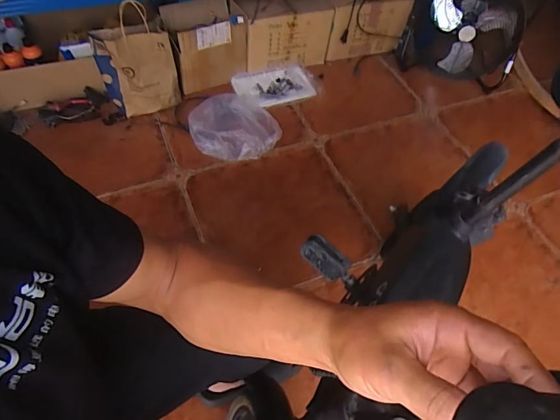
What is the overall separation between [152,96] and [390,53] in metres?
1.000

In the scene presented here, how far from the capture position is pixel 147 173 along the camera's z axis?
1.271 metres

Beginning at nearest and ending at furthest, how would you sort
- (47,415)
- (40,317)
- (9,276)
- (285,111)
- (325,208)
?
(9,276)
(40,317)
(47,415)
(325,208)
(285,111)

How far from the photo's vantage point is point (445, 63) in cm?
158.3

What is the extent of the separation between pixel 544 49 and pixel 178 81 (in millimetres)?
1461

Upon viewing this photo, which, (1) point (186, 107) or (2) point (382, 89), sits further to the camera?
(2) point (382, 89)

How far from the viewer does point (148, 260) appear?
1.137ft

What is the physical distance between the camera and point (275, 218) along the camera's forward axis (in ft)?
4.093

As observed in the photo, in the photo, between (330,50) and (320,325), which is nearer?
(320,325)

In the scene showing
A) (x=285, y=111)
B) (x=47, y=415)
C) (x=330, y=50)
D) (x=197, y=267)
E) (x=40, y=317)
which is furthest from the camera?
(x=330, y=50)

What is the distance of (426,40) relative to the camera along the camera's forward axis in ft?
5.345

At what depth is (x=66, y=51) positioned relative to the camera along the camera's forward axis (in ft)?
4.082

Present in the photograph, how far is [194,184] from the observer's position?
4.121ft

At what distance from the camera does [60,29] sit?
1.375 meters

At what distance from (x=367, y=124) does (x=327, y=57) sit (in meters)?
0.379

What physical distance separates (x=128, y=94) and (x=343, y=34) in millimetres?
835

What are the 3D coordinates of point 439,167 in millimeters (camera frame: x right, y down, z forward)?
(556, -149, 1402)

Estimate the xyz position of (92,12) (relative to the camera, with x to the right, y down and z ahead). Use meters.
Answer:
(-0.645, -0.677, 1.375)

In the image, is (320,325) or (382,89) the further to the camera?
(382,89)

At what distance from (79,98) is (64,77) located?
76 mm

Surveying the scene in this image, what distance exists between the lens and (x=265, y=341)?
0.318 metres

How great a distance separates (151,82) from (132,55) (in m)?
0.102

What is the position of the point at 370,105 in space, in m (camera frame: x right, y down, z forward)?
(0.341, -0.391, 1.507)
